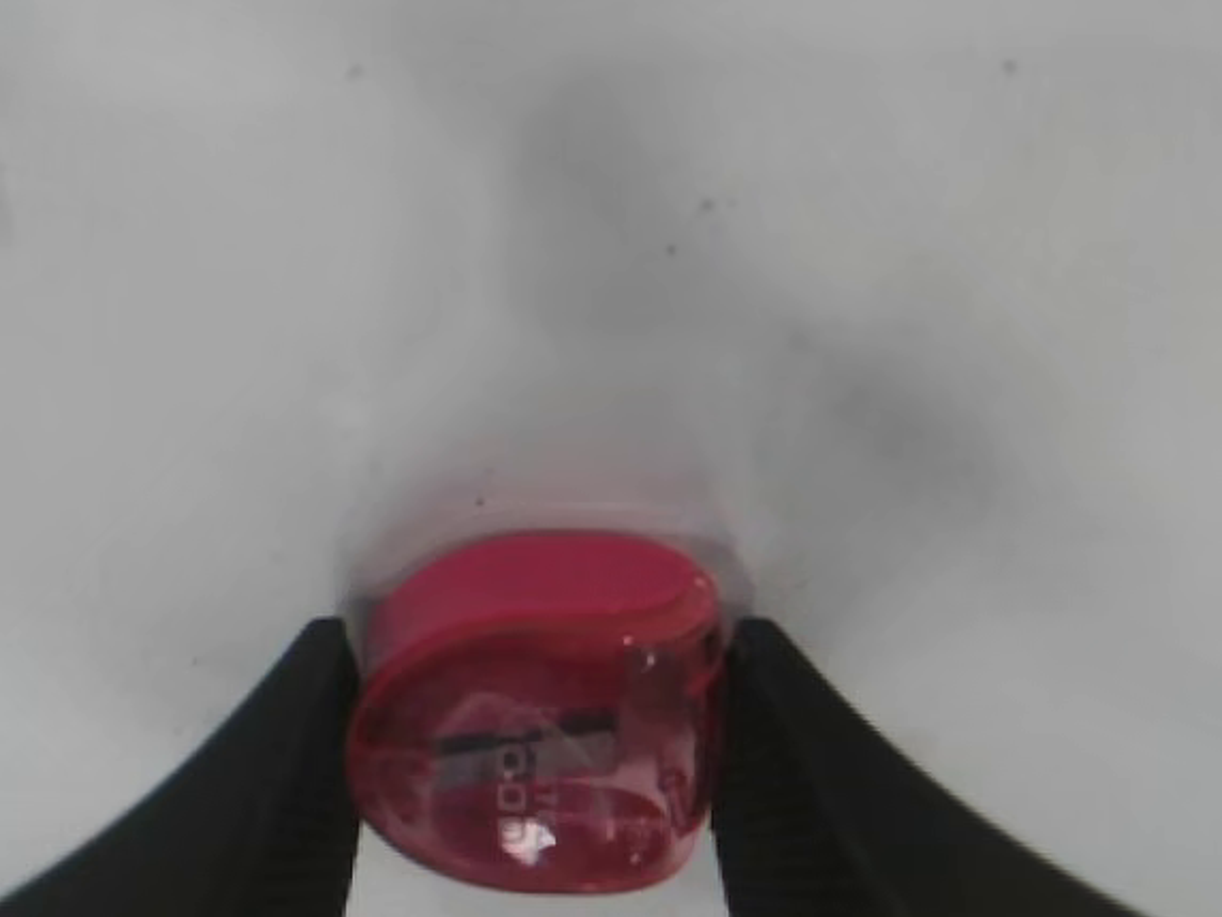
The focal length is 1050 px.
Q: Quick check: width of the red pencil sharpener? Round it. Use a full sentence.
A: For the red pencil sharpener, the width is 4 centimeters.
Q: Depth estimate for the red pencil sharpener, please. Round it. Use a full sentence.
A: From the lens, the red pencil sharpener is about 11 centimeters away.
